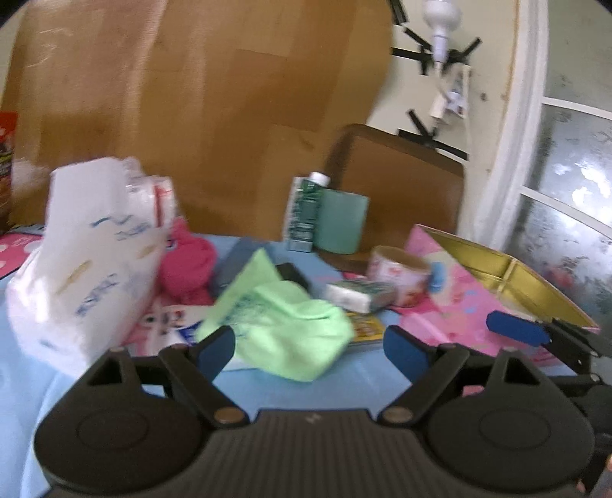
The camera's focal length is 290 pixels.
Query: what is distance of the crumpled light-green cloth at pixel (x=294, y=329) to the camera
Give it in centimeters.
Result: 22.8 cm.
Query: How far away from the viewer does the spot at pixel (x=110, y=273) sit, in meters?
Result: 0.165 m.
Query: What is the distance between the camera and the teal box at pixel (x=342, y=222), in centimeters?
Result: 46.5 cm.
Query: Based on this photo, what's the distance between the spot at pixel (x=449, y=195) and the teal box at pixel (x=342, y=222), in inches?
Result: 12.0 in.
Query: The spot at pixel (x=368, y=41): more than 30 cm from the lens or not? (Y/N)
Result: Y.
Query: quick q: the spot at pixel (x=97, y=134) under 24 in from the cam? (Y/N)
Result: Y.
